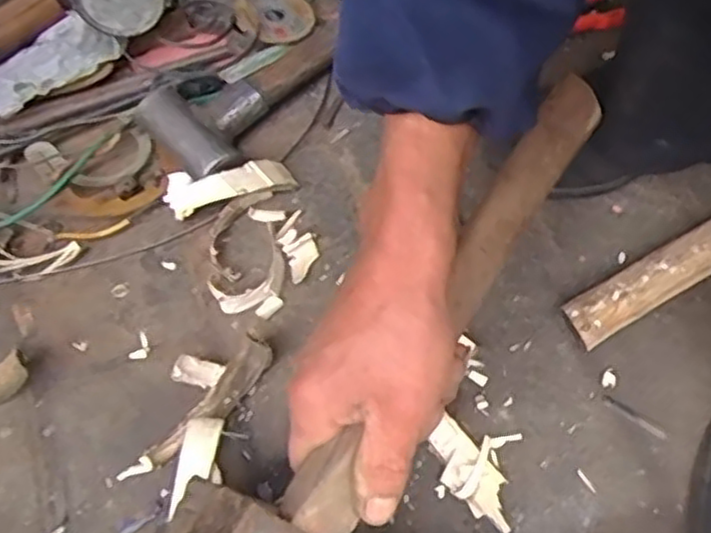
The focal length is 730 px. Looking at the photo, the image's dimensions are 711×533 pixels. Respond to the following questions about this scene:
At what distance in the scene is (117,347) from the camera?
0.57 metres

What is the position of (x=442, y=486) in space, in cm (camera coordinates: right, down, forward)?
(6.1, 14.8, 49.4)

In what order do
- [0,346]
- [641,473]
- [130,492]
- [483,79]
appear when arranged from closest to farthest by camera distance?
[483,79], [641,473], [130,492], [0,346]

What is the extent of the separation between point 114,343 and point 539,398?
0.31 m

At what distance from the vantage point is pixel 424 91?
32.0cm

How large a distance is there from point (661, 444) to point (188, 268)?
0.38 metres

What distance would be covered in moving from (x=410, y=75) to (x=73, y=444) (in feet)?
1.24

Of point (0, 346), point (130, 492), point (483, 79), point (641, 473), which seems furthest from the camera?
point (0, 346)

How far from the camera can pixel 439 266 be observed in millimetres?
343

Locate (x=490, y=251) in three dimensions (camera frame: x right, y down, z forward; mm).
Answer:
(79, -9, 411)

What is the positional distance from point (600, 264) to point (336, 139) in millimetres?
244

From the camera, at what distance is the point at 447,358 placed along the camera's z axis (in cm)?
34.3

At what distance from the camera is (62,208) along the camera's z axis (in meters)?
0.60

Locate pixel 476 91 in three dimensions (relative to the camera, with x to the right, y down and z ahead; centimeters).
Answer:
(5.5, -7.8, 31.6)

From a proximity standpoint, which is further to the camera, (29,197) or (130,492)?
(29,197)

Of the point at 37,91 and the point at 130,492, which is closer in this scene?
the point at 130,492

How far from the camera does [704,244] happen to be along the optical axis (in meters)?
0.50

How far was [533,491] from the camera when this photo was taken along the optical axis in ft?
1.60

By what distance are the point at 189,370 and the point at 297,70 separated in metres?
0.26

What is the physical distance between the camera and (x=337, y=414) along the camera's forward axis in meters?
0.36

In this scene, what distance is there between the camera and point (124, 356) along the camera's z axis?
0.57 m

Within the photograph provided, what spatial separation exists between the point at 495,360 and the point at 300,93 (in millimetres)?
288

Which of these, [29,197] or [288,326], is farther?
[29,197]
